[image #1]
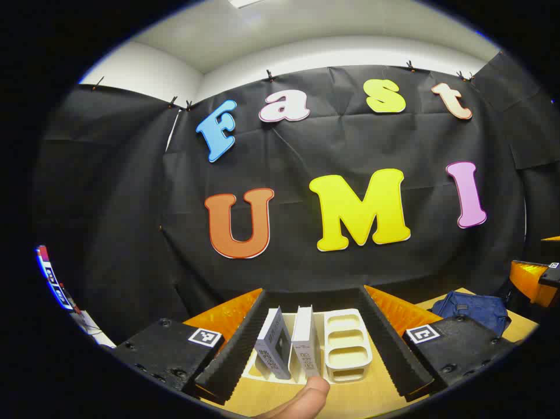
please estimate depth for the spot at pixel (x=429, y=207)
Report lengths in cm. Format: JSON {"answer_cm": 55.2}
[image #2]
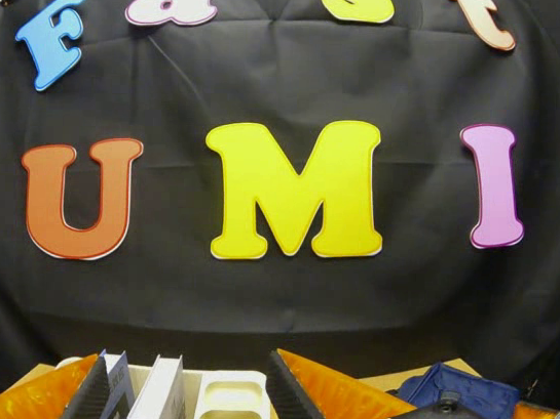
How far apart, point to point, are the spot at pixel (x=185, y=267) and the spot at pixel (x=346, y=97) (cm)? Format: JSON {"answer_cm": 57.9}
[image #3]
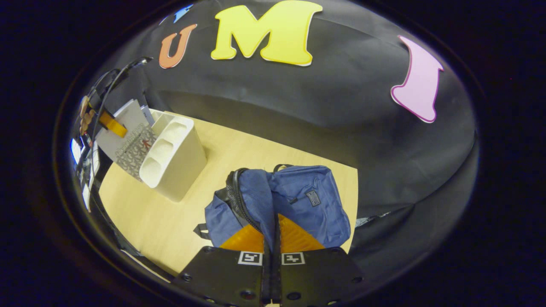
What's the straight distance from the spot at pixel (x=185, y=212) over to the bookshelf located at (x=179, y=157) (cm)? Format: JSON {"answer_cm": 21.2}
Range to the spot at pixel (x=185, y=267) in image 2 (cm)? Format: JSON {"answer_cm": 69.0}
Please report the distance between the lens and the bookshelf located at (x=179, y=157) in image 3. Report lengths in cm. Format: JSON {"answer_cm": 32.2}
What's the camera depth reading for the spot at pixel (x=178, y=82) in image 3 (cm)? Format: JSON {"answer_cm": 43.6}
